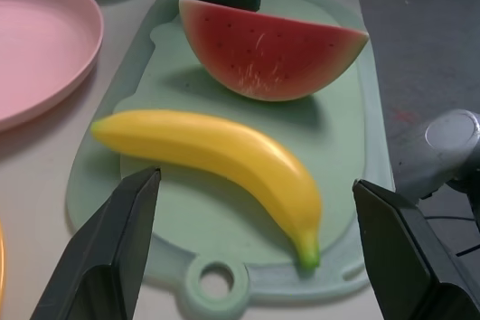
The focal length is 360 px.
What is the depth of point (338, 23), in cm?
37.6
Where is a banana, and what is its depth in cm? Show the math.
Location: (219, 152)
Opposite edges: (136, 110), (320, 221)
Span in the image = sqrt((320 - 136)^2 + (221 - 110)^2) = 215 px
True span: about 14.1 cm
Depth = focal length * true span / span in the image = 360 * 14.1 / 215 = 23.6 cm
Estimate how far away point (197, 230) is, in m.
0.23
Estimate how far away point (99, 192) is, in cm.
24.1
